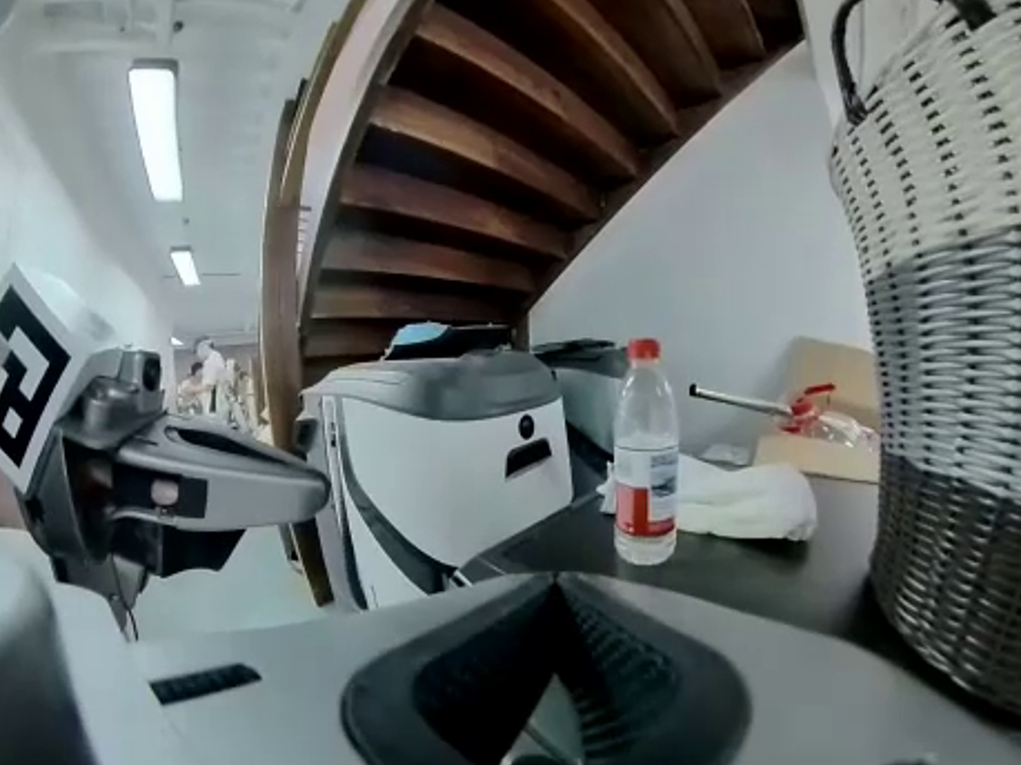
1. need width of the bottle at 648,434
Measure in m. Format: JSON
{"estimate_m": 0.059}
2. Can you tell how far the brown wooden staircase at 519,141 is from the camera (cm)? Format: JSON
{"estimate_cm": 108.6}
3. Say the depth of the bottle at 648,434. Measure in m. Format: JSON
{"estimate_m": 0.303}
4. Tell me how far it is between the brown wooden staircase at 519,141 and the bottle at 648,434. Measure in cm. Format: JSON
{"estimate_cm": 135.3}
